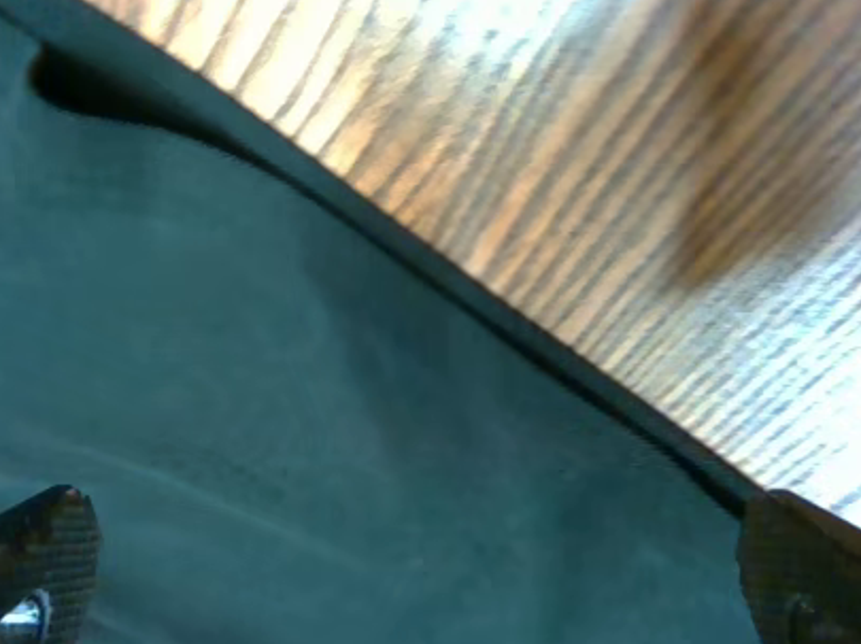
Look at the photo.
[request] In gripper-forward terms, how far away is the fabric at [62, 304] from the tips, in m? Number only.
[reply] 0.087
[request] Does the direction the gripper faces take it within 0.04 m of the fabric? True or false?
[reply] False.
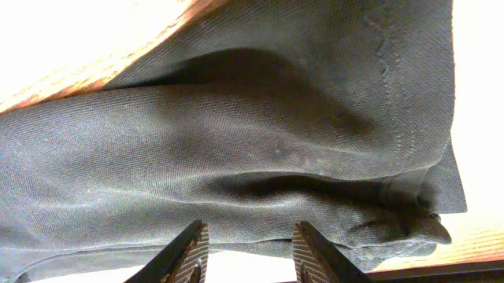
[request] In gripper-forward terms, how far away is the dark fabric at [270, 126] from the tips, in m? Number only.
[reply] 0.024
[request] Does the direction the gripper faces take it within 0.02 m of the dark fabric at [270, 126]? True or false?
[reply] False.
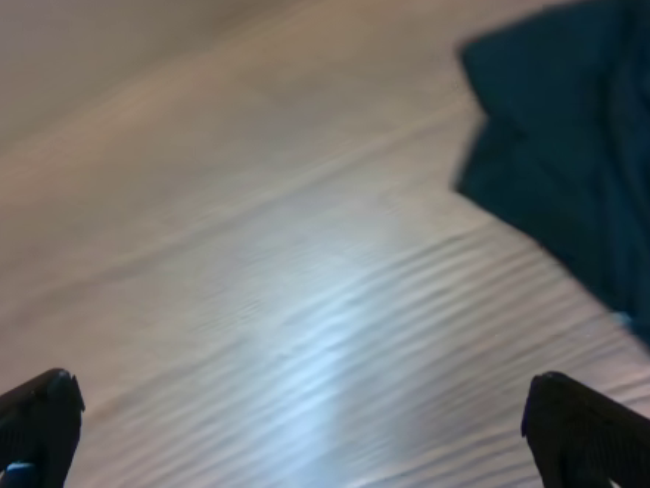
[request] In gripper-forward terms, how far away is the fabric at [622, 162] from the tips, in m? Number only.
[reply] 0.242
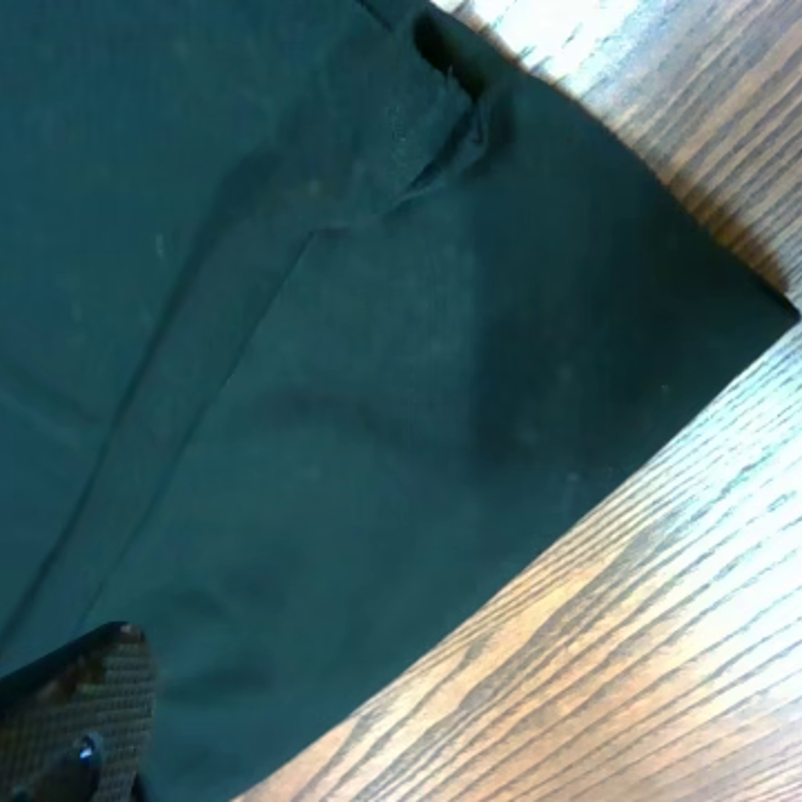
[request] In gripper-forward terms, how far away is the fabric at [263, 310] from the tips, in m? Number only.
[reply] 0.147
